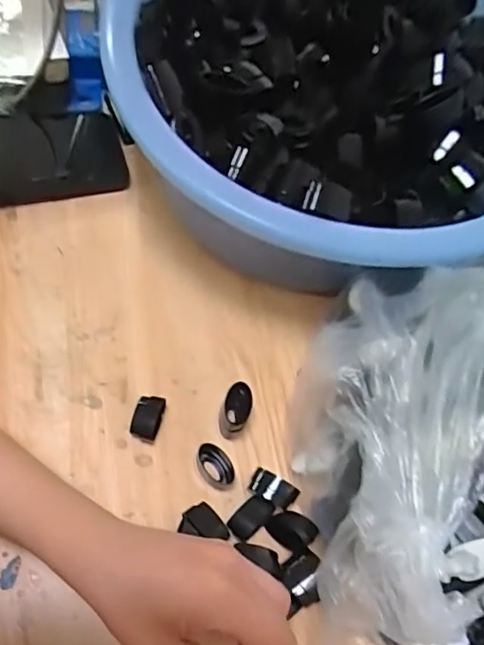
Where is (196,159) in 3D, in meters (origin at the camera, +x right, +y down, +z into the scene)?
(-0.036, -0.089, 0.356)

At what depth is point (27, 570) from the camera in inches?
11.19

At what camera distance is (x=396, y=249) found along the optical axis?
365 mm

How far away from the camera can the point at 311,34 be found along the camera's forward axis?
518 millimetres

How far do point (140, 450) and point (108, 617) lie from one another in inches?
5.96

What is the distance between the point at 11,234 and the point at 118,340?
0.135m

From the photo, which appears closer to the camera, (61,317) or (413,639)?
(413,639)

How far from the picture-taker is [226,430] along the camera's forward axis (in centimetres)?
38.0

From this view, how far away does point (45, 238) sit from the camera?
444 mm

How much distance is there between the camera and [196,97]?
397mm

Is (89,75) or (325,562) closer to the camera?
(325,562)

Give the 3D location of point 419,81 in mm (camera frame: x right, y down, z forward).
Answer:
(120, -163, 502)

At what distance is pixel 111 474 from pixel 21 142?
11.90 inches

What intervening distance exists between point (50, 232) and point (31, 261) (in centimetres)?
3.3

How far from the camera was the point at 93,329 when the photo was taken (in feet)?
1.322

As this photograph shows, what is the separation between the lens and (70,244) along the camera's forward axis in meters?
0.444

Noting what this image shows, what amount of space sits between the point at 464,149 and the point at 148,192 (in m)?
0.246

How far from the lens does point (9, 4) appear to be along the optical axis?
529 millimetres

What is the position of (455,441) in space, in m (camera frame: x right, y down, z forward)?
(0.109, 0.069, 0.290)

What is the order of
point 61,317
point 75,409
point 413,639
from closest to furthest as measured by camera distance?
point 413,639 → point 75,409 → point 61,317

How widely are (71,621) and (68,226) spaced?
12.89 inches

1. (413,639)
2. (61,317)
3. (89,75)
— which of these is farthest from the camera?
(89,75)
